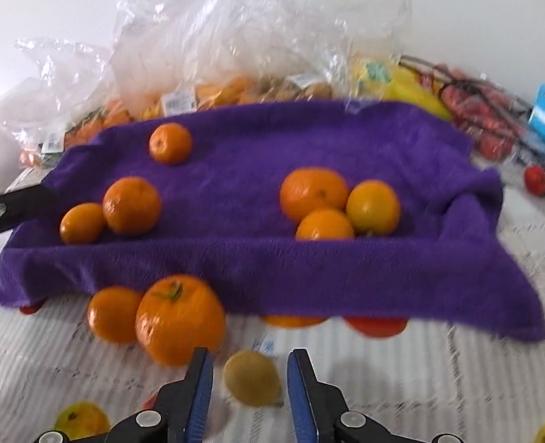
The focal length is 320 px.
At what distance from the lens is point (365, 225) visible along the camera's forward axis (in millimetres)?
175

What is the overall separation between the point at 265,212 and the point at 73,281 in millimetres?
139

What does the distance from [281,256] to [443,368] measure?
0.095 metres

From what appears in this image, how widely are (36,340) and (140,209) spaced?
11.7 cm

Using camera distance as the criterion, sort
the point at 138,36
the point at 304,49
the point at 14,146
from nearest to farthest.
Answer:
the point at 138,36, the point at 304,49, the point at 14,146

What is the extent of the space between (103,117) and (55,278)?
0.311 m

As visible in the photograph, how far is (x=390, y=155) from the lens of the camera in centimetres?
26.0

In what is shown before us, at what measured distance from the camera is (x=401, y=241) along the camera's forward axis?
0.141m

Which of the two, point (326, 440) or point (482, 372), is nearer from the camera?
point (326, 440)

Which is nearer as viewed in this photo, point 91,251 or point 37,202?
point 37,202

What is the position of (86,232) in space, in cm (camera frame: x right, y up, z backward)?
(-13.6, -0.4, -21.1)

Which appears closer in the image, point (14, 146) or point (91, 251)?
point (91, 251)

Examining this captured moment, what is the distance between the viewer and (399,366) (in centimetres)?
13.2

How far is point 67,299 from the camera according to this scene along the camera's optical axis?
7.47 inches

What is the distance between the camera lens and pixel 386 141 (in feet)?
0.901

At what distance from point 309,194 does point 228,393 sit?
0.383 ft

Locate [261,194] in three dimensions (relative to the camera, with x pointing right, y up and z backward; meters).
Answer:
(-0.008, 0.020, -0.241)

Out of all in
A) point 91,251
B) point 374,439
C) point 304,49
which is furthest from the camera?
point 304,49

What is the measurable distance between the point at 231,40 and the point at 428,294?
313 millimetres

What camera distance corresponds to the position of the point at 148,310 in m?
0.131

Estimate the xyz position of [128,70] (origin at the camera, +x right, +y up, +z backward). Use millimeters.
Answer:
(-152, 174, -305)

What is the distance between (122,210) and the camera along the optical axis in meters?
0.202

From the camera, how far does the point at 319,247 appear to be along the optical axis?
0.479ft
